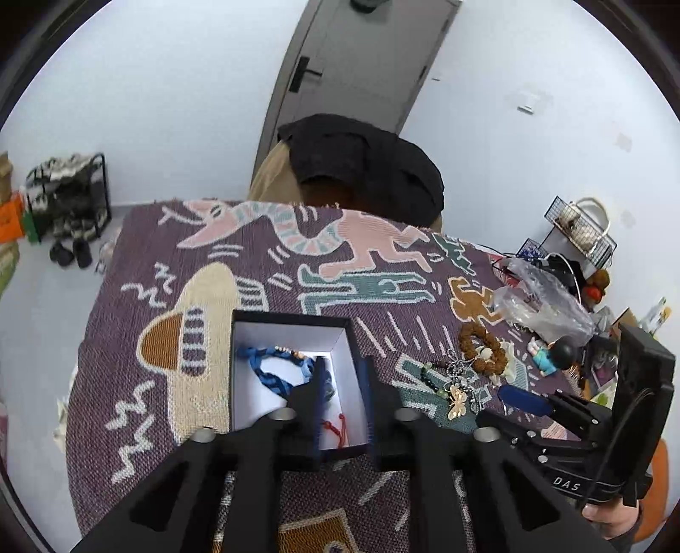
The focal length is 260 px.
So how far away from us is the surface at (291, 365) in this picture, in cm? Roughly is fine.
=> 24 centimetres.
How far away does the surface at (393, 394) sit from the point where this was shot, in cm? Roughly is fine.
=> 9 centimetres.
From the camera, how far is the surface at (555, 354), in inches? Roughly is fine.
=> 14 inches.
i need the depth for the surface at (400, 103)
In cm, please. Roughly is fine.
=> 136 centimetres.
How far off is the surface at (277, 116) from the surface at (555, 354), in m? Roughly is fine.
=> 1.64 metres.
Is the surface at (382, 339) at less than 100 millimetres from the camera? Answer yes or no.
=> No.
